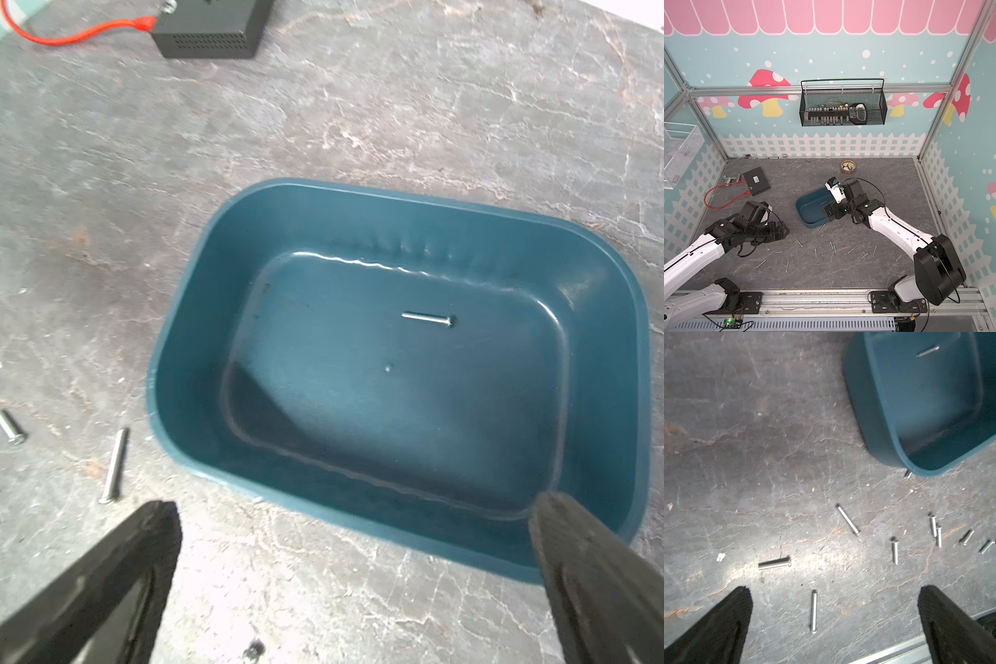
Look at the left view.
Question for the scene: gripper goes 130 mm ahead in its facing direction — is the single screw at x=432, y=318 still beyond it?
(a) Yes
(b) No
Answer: (a) Yes
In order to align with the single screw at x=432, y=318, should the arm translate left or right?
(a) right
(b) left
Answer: (a) right
